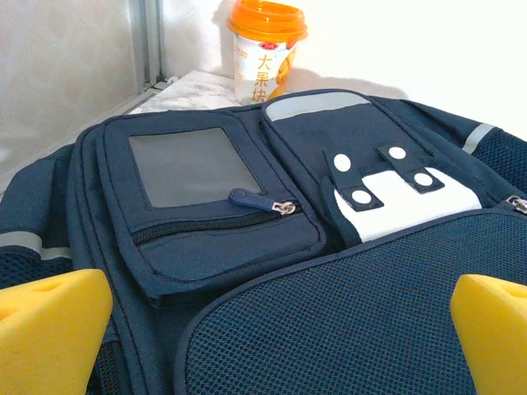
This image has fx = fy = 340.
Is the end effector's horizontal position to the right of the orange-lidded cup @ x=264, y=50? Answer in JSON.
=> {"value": true}
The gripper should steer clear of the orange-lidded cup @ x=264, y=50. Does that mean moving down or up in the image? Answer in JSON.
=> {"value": "down"}
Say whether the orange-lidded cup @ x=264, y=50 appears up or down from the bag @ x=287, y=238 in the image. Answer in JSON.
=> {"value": "up"}
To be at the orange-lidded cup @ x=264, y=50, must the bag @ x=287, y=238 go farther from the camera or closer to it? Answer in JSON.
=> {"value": "farther"}
